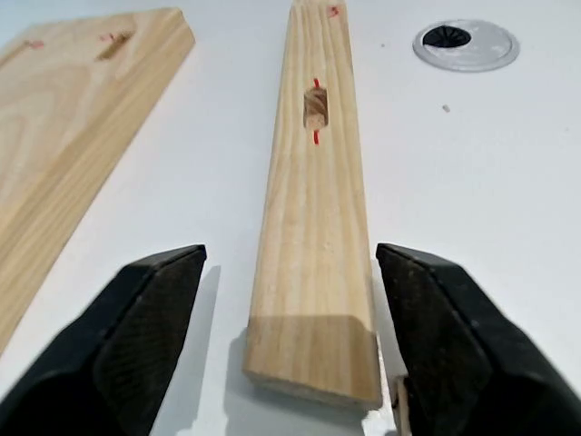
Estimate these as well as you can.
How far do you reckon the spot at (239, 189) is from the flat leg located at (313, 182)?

about 4 centimetres

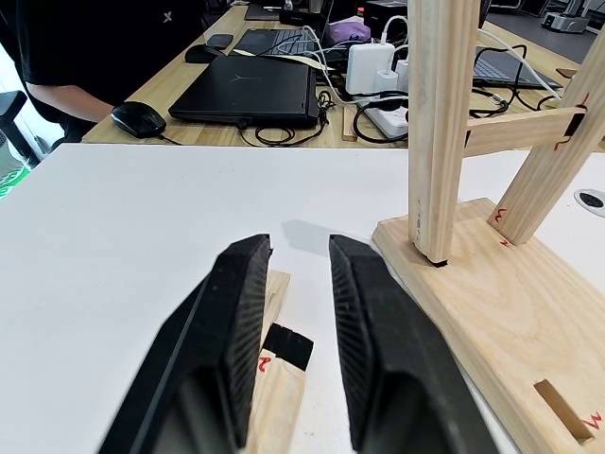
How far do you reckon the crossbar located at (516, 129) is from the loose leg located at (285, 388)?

about 24 centimetres

